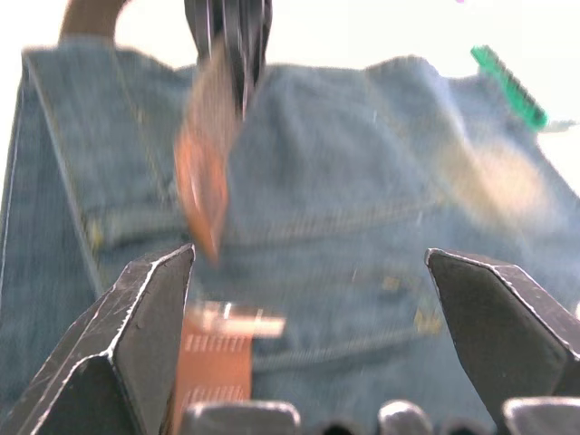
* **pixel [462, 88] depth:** 39.5cm
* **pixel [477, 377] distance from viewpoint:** 8.1cm
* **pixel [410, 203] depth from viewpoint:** 25.7cm
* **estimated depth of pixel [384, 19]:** 41.9cm
